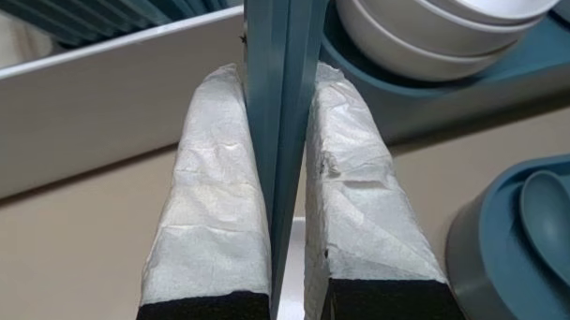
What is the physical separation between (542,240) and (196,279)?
1.208 feet

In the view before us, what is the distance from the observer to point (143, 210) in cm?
42.1

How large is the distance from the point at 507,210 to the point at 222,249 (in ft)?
1.200

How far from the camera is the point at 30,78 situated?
0.797 ft

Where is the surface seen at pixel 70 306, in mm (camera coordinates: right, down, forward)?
(-138, 94, 384)

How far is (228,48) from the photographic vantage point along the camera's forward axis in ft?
0.974

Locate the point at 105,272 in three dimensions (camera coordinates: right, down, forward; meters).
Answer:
(-0.119, 0.074, 0.397)

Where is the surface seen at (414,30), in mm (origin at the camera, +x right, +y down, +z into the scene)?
(64, -65, 308)

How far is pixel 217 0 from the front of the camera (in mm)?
310

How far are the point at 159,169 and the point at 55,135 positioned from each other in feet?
0.434

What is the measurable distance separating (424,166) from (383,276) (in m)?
0.401

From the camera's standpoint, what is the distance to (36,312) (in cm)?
37.8

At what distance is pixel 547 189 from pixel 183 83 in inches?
10.02

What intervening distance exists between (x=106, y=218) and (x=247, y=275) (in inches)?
13.76

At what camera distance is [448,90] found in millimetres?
371

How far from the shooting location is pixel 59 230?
0.402 metres

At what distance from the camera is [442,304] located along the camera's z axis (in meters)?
0.085

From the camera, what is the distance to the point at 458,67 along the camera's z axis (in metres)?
0.342
